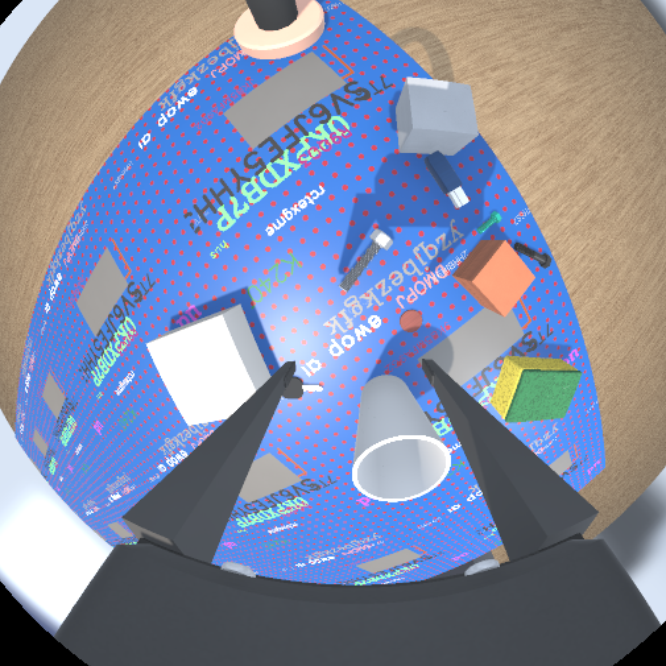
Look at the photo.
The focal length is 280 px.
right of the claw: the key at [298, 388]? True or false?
false

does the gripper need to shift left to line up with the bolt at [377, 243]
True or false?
false

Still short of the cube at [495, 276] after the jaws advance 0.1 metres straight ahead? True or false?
false

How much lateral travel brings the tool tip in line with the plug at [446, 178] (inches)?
right by 2.8 inches

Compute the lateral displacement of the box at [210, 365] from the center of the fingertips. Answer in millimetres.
left by 121 millimetres

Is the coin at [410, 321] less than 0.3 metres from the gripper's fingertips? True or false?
true

